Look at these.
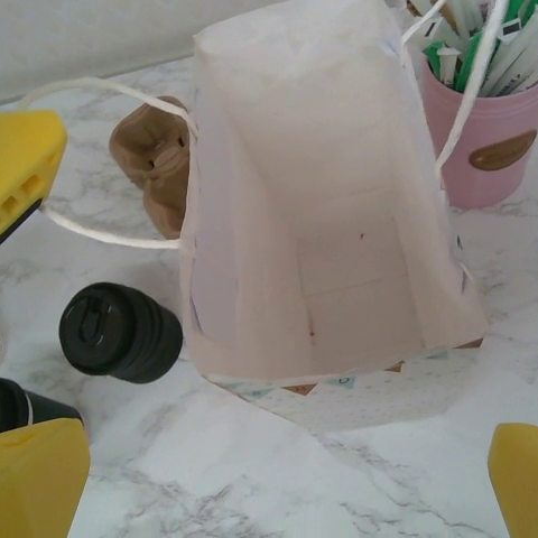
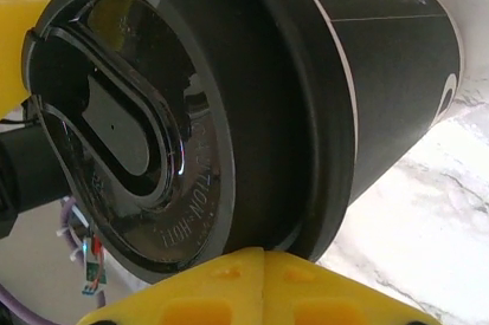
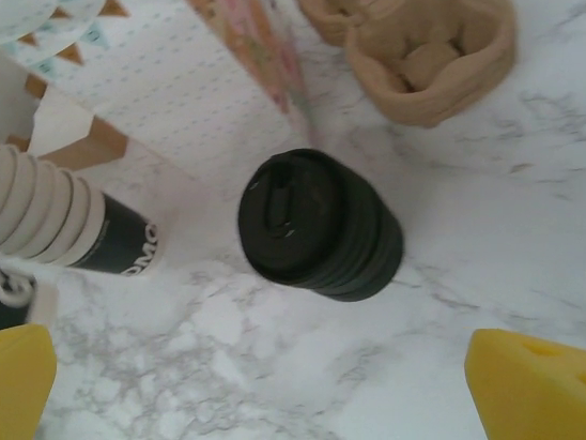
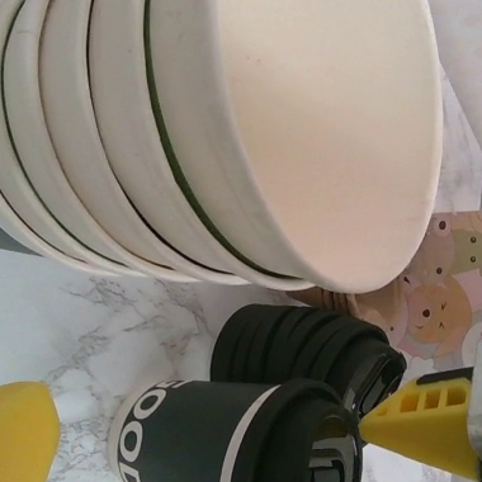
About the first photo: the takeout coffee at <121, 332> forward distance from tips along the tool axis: 27 cm
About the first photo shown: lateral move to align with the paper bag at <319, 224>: right by 3 cm
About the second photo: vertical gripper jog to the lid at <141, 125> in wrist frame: up by 3 cm
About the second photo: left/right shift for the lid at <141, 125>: left by 2 cm
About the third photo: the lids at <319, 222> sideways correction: right by 3 cm
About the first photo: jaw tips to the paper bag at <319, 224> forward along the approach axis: 37 cm
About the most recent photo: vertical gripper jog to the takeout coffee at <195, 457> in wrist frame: down by 11 cm
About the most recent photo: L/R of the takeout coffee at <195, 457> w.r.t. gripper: left
